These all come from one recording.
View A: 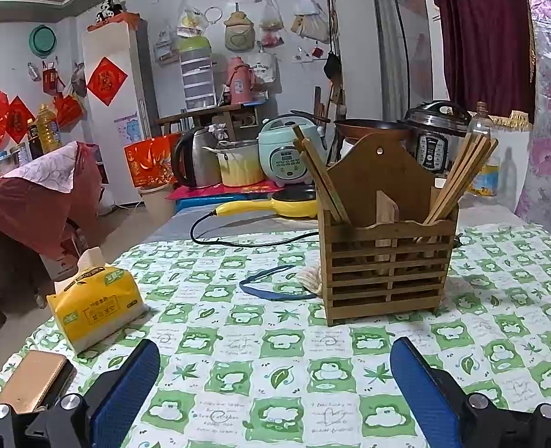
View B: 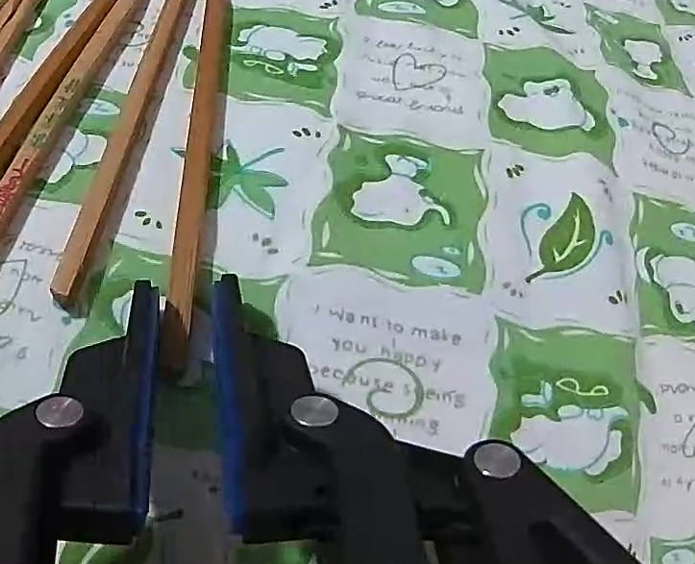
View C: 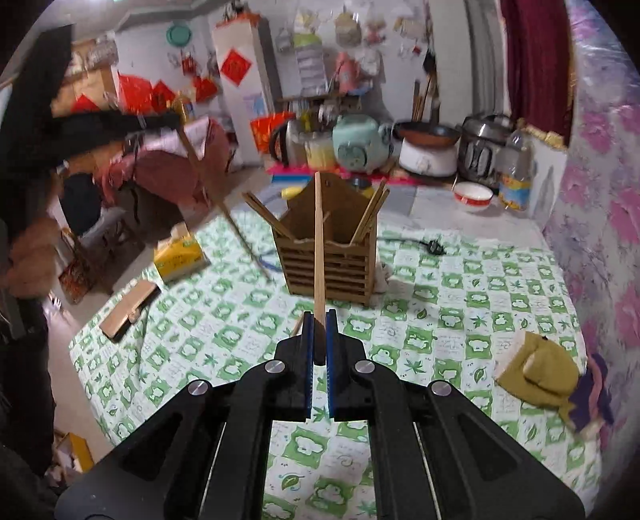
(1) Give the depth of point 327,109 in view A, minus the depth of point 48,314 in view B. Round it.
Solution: 83 inches
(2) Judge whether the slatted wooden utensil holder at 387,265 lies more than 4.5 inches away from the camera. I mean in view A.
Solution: yes
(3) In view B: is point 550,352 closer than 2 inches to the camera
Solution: no
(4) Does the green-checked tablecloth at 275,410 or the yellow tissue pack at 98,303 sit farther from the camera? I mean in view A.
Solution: the yellow tissue pack
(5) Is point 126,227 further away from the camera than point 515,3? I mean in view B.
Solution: no
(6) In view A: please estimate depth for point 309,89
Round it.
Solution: 87 inches
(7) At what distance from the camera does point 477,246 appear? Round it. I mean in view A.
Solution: 17 inches
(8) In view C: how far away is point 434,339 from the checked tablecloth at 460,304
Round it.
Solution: 3 inches
